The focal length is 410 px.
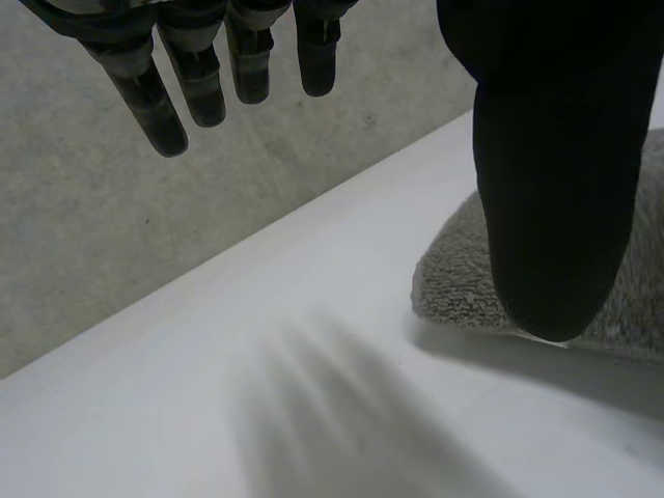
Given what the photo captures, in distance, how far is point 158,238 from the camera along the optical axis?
63.3 centimetres

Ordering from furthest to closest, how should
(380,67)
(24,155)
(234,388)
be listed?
(380,67) → (24,155) → (234,388)

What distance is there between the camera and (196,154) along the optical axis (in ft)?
2.08

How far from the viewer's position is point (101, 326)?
0.60m

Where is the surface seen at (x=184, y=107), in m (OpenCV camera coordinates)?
(-0.224, -0.218, 0.609)

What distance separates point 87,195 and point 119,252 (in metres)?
0.09

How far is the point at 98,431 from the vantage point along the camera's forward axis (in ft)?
1.20

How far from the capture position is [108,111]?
0.57m

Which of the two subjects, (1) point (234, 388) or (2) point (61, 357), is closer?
(1) point (234, 388)

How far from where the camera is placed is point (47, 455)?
36.7 cm

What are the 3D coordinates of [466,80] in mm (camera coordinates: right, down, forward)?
(267, -345, 811)

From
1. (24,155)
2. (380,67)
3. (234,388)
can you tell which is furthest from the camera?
(380,67)

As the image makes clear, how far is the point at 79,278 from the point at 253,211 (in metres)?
0.28

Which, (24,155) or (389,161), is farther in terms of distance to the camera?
(389,161)

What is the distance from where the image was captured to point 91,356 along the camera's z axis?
51.8 cm

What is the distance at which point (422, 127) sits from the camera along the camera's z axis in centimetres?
79.0

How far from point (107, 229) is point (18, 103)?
0.20 metres

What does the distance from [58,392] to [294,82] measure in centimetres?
55.1

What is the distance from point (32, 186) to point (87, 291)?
16.5 cm

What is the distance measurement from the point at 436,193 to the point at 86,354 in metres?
0.49

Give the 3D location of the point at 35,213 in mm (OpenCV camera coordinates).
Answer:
(-415, -55, 563)

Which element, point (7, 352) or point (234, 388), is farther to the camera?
point (7, 352)

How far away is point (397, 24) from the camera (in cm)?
72.8
